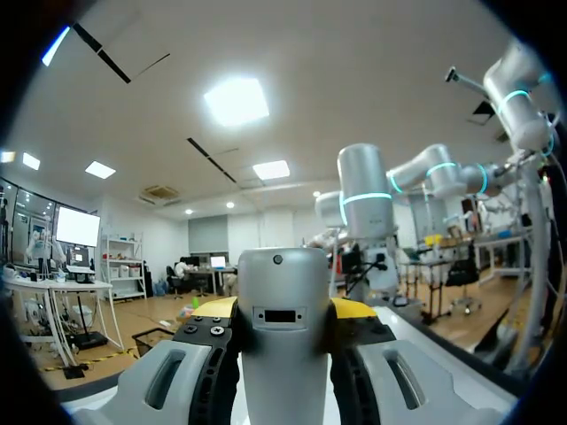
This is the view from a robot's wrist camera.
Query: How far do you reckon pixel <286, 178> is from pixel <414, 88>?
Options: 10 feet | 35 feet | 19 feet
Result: 10 feet
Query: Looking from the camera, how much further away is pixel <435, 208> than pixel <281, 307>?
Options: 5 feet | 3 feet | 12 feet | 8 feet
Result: 12 feet
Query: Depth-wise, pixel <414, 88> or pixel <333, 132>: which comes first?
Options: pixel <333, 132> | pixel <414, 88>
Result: pixel <414, 88>
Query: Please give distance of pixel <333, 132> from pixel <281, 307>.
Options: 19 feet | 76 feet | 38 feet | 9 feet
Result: 9 feet
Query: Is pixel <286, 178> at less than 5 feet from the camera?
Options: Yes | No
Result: No
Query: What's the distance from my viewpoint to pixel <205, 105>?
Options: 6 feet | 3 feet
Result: 6 feet
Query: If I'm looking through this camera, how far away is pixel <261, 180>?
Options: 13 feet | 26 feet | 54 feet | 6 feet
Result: 13 feet
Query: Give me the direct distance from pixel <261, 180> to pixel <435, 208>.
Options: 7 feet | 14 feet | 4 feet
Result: 14 feet
